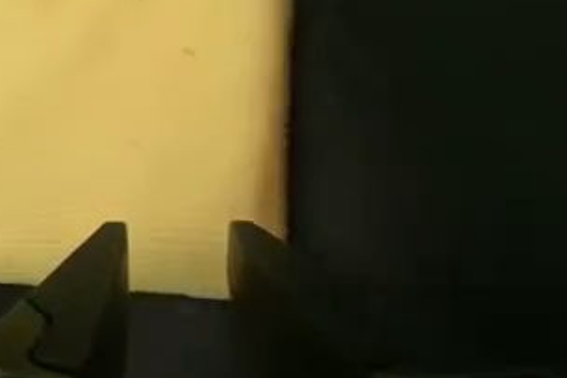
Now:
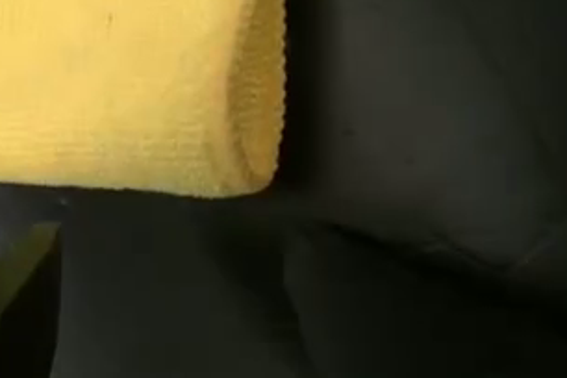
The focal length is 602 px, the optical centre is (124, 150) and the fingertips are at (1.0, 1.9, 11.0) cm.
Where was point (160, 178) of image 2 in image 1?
[187, 280]
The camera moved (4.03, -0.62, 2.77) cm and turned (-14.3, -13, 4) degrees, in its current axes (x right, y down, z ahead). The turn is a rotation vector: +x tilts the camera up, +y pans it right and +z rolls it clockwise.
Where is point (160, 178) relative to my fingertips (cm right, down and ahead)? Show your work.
Match in image 1: (187, 280)
Lens distortion: small
Corrected for the turn = (187, 280) rotated by (14.3, 13, -4) degrees = (333, 120)
Disparity in x = 333 − 160 = 173 px
Pixels from centre = 333 − 124 = 209 px
Depth = (focal length × move right − pixels from centre × move ahead) ÷ disparity = (602 × 4.03 − 209 × 2.77) ÷ 173 = (2426.06 − 578.93) ÷ 173 = 1847.13 ÷ 173 = 10.7 cm
Right of the camera = (x − centre x) × depth ÷ focal length = (160 − 124) × 10.7 ÷ 602 = 0.6 cm
Down from the camera = (y − centre y) × depth ÷ focal length = (178 − 150) × 10.7 ÷ 602 = 0.5 cm
From the fingertips = (right, down, depth) − fingertips = (0.6, 0.5, 10.7) − (1.0, 1.9, 11.0) = (-0.4, -1.4, -0.3) cm
Would the fingertips close on that exact spot? maybe
